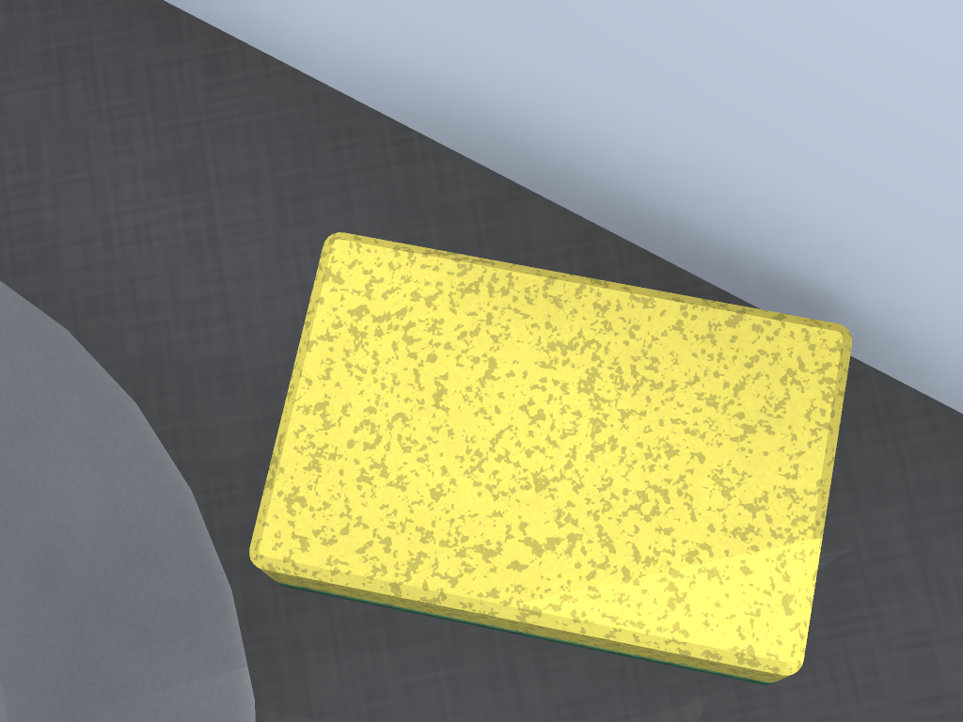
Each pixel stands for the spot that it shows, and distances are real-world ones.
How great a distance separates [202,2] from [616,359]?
4.42 inches

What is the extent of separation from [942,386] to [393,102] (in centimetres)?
11.6

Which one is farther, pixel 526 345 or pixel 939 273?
pixel 526 345

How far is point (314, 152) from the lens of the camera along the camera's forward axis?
0.315 meters

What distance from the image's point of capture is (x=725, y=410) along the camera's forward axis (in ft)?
0.888

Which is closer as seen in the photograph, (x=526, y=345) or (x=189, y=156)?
(x=526, y=345)

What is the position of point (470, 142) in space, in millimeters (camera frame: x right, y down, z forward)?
(-2, -42, 305)

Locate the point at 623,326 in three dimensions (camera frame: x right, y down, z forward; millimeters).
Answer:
(24, -6, 275)

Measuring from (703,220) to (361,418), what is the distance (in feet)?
0.225

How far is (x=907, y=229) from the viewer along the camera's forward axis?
0.239m

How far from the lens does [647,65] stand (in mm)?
235

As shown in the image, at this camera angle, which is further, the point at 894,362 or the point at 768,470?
the point at 894,362

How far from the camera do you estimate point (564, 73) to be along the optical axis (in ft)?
0.831

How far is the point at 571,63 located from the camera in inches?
9.78

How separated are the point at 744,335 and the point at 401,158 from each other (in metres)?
0.081

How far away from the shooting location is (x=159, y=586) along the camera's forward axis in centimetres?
27.7

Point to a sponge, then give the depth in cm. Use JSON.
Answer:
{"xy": [557, 458], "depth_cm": 26.9}

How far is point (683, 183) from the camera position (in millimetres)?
268
